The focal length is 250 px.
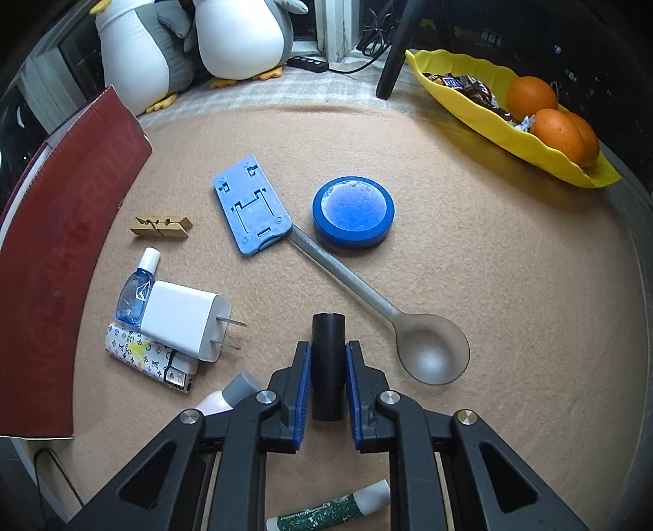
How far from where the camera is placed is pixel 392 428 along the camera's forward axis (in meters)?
0.067

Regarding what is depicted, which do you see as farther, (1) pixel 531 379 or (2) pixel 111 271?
(2) pixel 111 271

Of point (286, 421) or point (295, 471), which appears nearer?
point (286, 421)

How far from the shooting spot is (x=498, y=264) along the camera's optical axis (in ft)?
0.467

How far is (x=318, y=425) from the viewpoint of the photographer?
0.117 m

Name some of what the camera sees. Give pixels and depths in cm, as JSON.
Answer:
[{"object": "white charger", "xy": [183, 321], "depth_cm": 11.4}, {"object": "clothespin", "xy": [162, 227], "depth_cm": 15.0}, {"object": "dropper bottle", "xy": [136, 290], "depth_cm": 13.4}, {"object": "blue phone stand", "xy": [250, 211], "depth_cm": 15.3}, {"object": "grey spoon", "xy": [433, 351], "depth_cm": 12.0}, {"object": "blue round tin", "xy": [353, 213], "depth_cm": 14.2}]

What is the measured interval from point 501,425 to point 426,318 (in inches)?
3.41

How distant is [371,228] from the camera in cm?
13.9

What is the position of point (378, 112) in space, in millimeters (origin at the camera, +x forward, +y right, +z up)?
(199, 49, 166)

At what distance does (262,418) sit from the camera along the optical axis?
0.069 m

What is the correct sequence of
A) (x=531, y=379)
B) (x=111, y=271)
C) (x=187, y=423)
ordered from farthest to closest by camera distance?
1. (x=111, y=271)
2. (x=531, y=379)
3. (x=187, y=423)

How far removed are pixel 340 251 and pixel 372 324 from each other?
47 millimetres

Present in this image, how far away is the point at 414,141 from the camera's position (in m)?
0.183

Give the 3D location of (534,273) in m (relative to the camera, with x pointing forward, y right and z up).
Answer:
(0.139, 0.151, 0.008)

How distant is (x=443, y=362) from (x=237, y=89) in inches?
14.27

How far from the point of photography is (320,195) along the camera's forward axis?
0.148 meters

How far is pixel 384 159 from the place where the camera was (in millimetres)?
175

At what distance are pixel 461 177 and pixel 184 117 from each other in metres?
0.315
